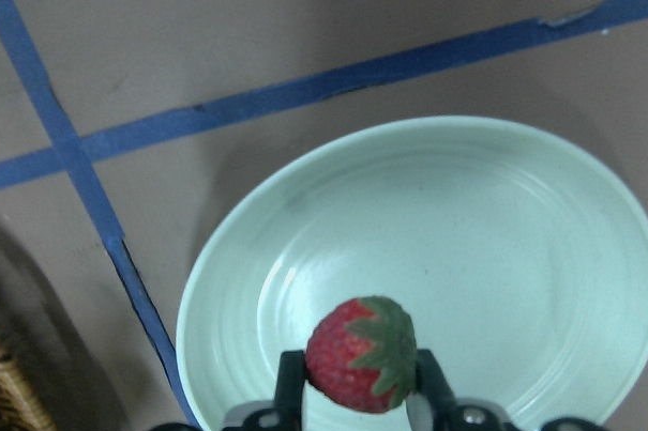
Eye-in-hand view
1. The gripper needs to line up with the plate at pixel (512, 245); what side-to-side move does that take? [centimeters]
Should be 6.6 cm to the right.
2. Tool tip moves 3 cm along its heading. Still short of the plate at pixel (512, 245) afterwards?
yes
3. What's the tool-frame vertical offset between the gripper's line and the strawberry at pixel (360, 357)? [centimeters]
Moving 1.8 cm up aligns it.
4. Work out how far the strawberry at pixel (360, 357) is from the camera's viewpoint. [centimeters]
12.9 cm.
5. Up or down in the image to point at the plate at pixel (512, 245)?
Should be up.
